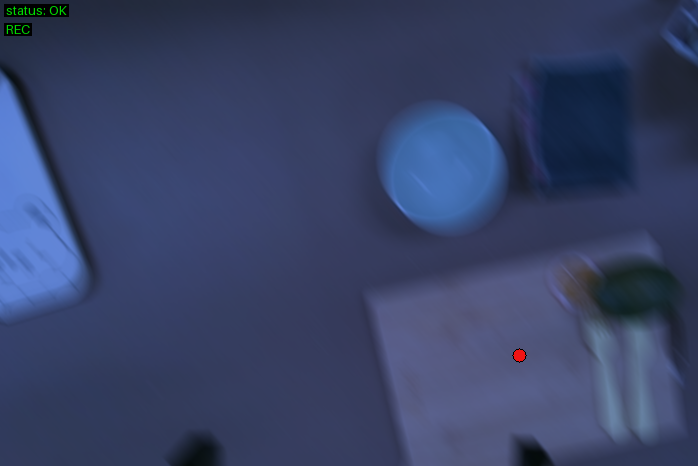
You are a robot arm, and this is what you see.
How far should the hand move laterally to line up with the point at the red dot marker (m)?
That's 0.147 meters right.
